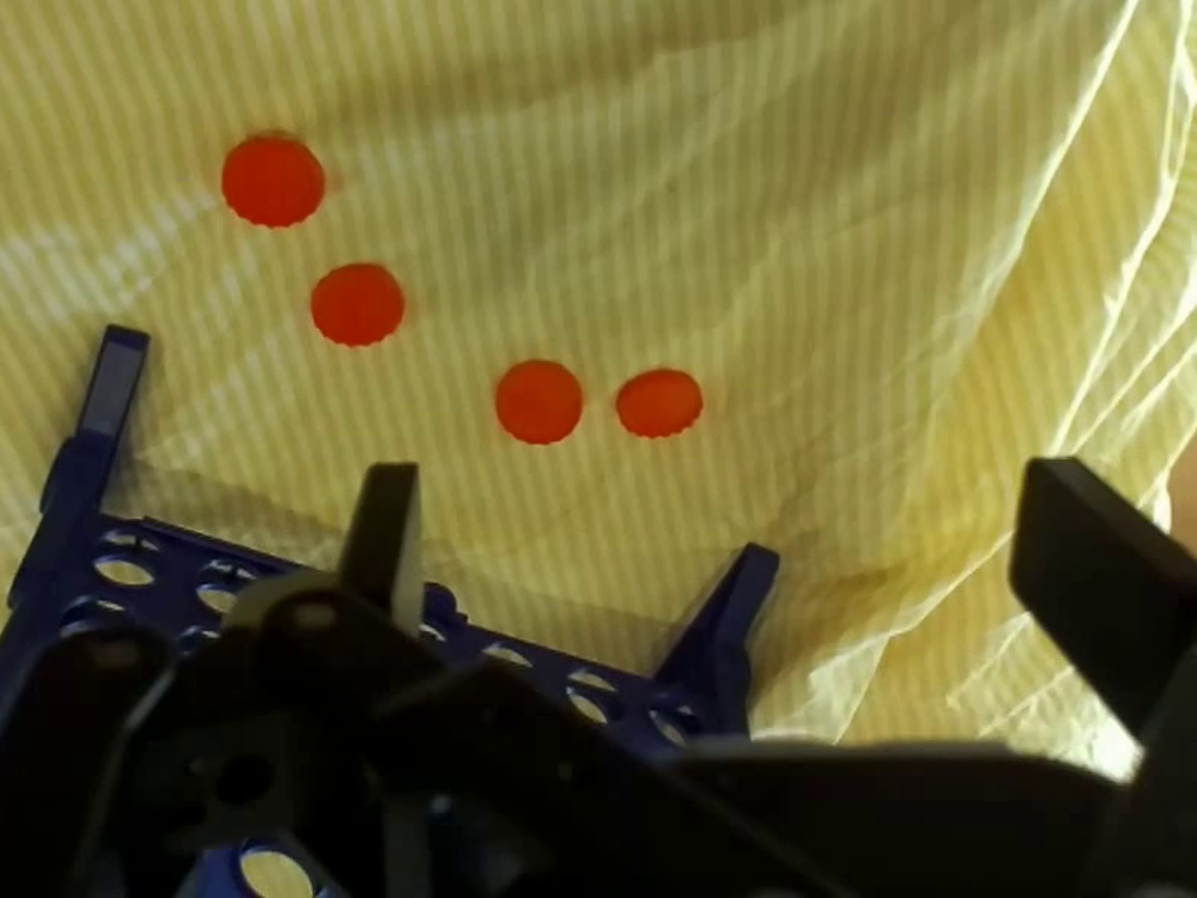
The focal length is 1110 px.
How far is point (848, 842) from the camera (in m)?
0.087
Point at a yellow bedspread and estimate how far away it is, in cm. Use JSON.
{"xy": [750, 81], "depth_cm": 35.0}
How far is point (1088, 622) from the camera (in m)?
0.141
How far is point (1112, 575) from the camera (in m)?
0.135
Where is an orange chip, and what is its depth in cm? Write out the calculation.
Location: (656, 399)
Edges: (617, 413), (701, 392)
Size in pixels = √((701 - 617)² + (413 - 392)²) = 87 px
True size ≈ 3.2 cm
Depth = focal length × true size / size in pixels = 1110 × 3.2 / 87 = 40.8 cm
